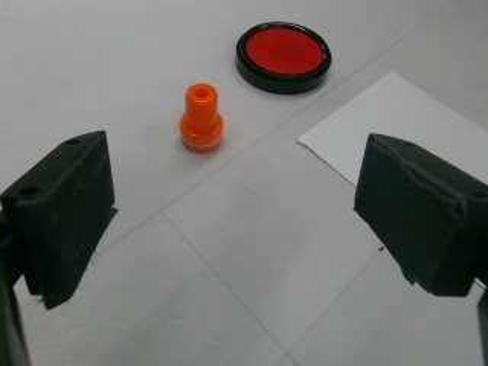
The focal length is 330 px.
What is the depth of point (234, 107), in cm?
22.2
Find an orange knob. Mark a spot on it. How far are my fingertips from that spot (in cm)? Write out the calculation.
Where the fingertips would meet: pixel (228, 168), depth ≈ 10.8 cm
Orange knob: pixel (200, 121), depth ≈ 18.3 cm
Forward = object depth - fingertip depth = 18.3 - 10.8 = 7.5 cm
Right of the fingertips ≈ -1.2 cm
Down from the fingertips ≈ -3.0 cm
Straight-line distance = √(forward² + right² + down²) = √(7.5² + (-1.2)² + (-3.0)²) = 8.2 cm
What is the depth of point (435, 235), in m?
0.07
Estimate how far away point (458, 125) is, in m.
0.22
